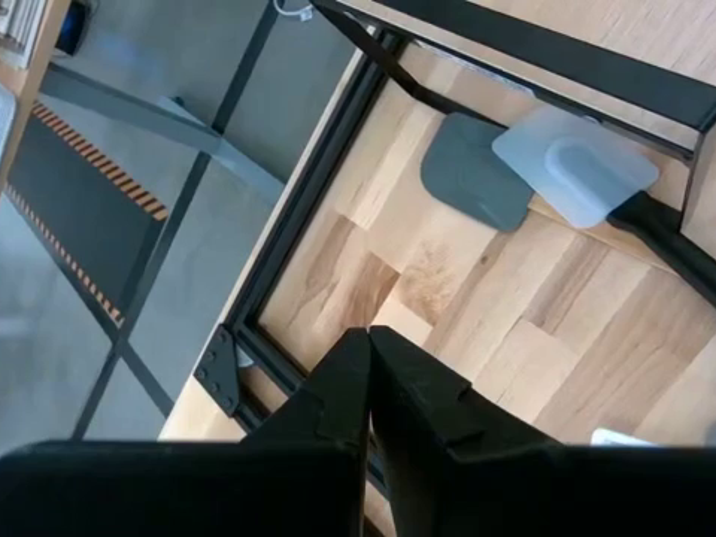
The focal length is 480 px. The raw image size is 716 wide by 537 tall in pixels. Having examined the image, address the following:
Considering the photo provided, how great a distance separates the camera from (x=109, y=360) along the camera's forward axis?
5.612 feet

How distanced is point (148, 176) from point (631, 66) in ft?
5.878

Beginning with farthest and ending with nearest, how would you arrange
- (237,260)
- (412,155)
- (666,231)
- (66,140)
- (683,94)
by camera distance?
1. (66,140)
2. (237,260)
3. (412,155)
4. (666,231)
5. (683,94)

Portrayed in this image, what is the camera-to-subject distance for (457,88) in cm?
35.6

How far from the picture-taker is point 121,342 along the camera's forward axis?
66.06 inches

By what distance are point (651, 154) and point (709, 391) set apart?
13.5cm

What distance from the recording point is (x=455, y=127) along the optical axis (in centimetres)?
34.7

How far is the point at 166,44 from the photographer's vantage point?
1723 mm

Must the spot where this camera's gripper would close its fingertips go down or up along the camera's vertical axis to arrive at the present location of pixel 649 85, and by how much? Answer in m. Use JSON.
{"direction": "up", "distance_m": 0.069}

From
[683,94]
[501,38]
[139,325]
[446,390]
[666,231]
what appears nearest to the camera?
[446,390]

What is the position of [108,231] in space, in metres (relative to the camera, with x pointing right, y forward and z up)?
(-0.963, 1.774, 0.141)

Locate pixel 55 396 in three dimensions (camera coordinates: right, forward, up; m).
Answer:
(-1.259, 1.884, -0.532)

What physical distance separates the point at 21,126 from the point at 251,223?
2.337 ft

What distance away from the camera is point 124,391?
5.411 ft

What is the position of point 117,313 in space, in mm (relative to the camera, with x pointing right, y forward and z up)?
(-893, 1704, -169)

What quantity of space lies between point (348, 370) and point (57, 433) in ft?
7.397

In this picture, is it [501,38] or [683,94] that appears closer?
[683,94]

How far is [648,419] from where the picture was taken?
284 millimetres

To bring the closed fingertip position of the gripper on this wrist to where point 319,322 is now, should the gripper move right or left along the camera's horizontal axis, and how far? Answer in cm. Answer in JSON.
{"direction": "left", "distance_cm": 3.3}

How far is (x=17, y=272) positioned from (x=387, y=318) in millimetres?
2426

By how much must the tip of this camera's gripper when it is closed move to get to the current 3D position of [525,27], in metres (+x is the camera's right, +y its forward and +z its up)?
(0.051, 0.045, 0.095)

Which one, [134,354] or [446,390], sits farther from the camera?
[134,354]

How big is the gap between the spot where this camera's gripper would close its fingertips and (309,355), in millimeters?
297

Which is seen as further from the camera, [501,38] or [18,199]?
[18,199]

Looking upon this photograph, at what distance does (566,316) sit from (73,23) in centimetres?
244.2

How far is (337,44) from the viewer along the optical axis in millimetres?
1333

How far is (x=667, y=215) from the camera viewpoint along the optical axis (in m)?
0.282
